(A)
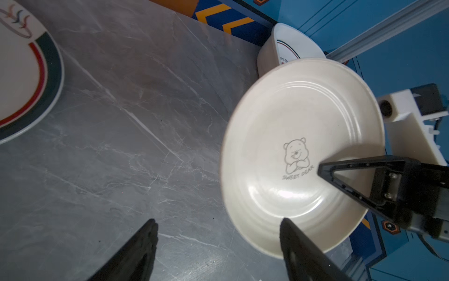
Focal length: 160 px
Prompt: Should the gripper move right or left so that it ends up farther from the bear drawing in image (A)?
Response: left

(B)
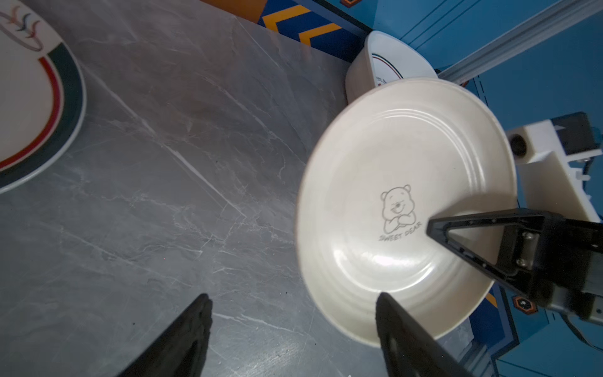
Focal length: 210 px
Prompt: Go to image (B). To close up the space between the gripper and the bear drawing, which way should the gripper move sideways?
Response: right

